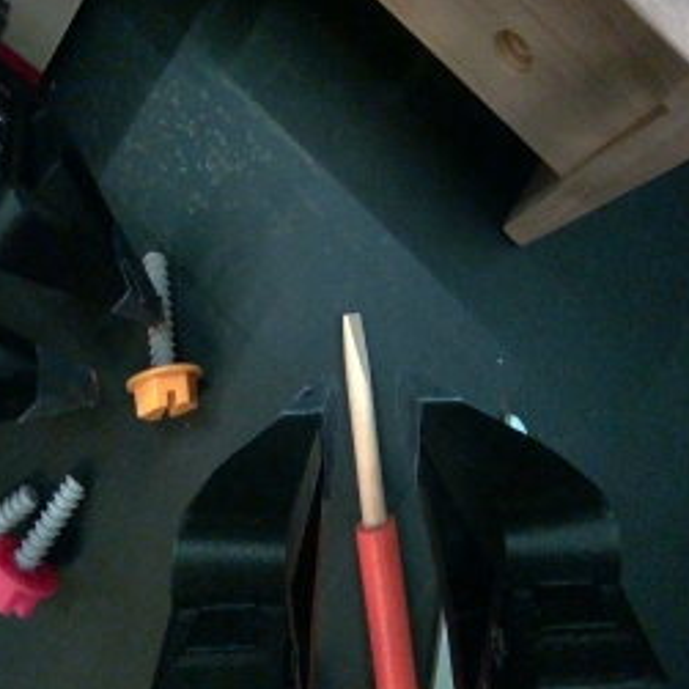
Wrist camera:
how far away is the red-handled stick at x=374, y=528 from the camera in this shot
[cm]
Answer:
18.3 cm
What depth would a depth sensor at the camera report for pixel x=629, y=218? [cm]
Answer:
19.5 cm
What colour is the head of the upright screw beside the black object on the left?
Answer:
The screw's head is orange.
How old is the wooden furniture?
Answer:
I can't tell its age from the photo.
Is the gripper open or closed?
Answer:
The gripper is open.
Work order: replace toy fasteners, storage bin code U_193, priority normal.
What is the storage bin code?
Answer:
The storage bin code is U_193.
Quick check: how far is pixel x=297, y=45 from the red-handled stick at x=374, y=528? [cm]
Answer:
16.9 cm
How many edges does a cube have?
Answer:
Twelve edges
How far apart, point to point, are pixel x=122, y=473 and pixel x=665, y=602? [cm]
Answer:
25.3 cm
